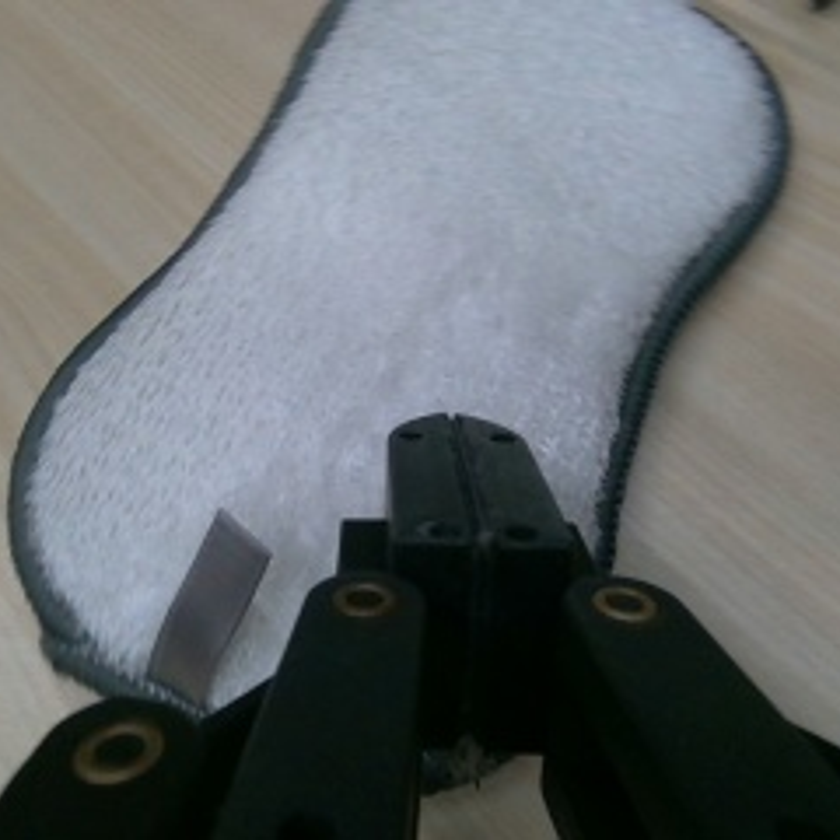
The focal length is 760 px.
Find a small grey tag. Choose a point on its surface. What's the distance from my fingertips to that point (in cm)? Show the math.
Where the fingertips would meet: pixel (433, 464), depth: about 11.2 cm
Small grey tag: pixel (211, 593), depth: about 11.4 cm
Forward = object depth - fingertip depth = 11.4 - 11.2 = 0.2 cm
Right of the fingertips: about -3.3 cm
Down from the fingertips: about 1.9 cm
Total distance = sqrt(forward^2 + right^2 + down^2) = sqrt(0.2^2 + (-3.3)^2 + 1.9^2) = 3.8 cm
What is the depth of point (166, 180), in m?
0.173
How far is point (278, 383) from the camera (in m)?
0.145
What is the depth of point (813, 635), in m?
0.116
